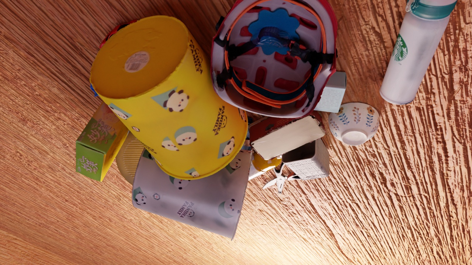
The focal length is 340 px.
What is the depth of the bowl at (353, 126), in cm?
77.7
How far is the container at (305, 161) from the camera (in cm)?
87.4
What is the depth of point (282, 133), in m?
0.752
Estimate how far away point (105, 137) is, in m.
0.789
